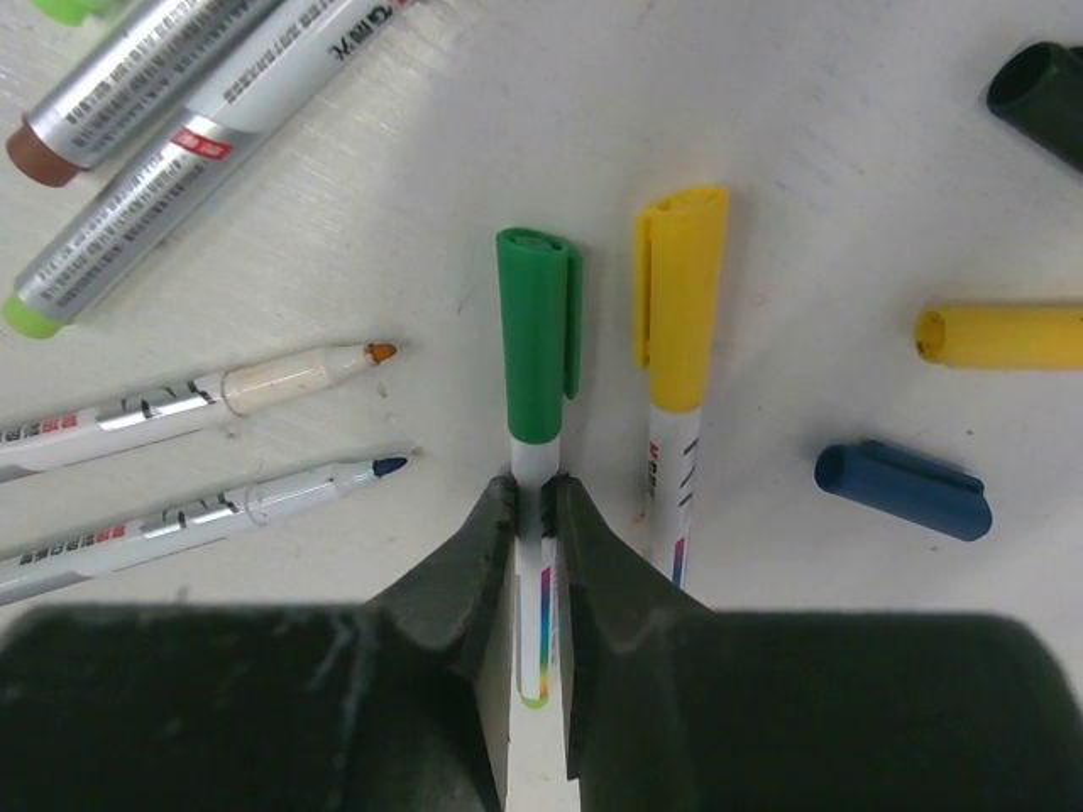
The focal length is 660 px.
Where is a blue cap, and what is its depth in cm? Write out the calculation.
Position in the image: (901, 482)
Endpoints: (821, 455), (990, 515)
Size in pixels = √((990 − 821)² + (515 − 455)²) = 179 px
Physical size ≈ 4.1 cm
Depth = focal length × physical size ÷ size in pixels = 660 × 4.1 ÷ 179 = 15.1 cm
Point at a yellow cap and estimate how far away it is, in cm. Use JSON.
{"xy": [682, 229], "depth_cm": 10.5}
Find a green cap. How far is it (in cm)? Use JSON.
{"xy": [538, 263], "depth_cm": 10.7}
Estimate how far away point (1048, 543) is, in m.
0.166
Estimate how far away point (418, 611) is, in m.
0.075
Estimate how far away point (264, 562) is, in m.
0.162
